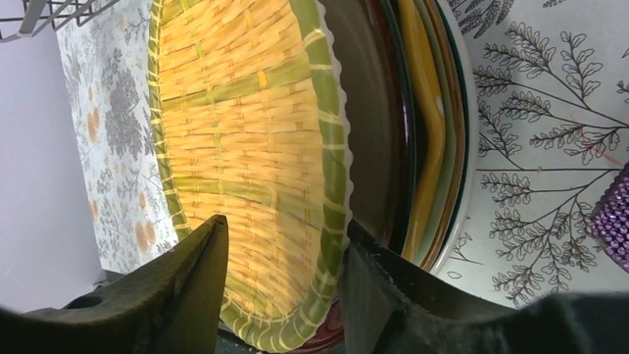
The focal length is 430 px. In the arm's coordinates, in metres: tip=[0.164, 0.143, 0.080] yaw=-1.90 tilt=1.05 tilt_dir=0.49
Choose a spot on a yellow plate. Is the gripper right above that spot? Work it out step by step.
Yellow plate: pixel (411, 27)
Going straight down, the gripper lands at: (292, 220)
Error right in the picture ≈ 0.031 m
Error up in the picture ≈ 0.064 m
Picture right, in the arm's axes = (cos(yaw), sin(yaw)) = (cos(-1.90), sin(-1.90)) = (-0.323, -0.946)
Picture up, in the arm's axes = (-sin(yaw), cos(yaw)) = (0.946, -0.323)
Move = error right × picture right + error up × picture up = 0.031 × (-0.323, -0.946) + 0.064 × (0.946, -0.323) = (0.051, -0.050) m
Goal = tip + move = (0.164, 0.143) + (0.051, -0.050) = (0.215, 0.093) m
Distance to move = √(0.051² + (-0.050)²) = 0.071 m
Lined up (within 0.02 m)? 0.071 ≥ 0.02, so no
